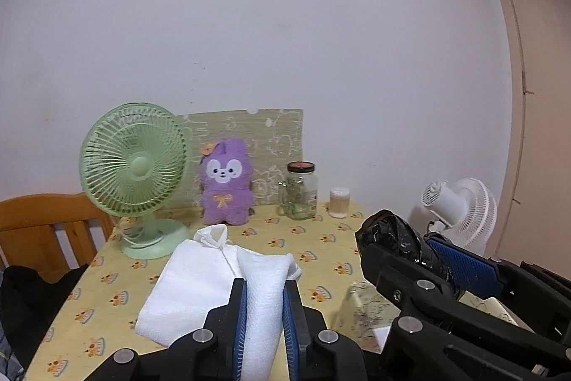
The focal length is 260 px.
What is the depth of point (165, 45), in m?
0.542
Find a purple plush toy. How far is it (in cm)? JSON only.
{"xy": [225, 171], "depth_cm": 63.1}
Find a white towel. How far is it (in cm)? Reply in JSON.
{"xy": [194, 283], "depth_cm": 13.1}
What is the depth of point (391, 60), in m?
0.621
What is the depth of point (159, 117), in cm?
41.3
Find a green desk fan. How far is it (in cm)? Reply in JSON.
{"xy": [134, 152], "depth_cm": 39.9}
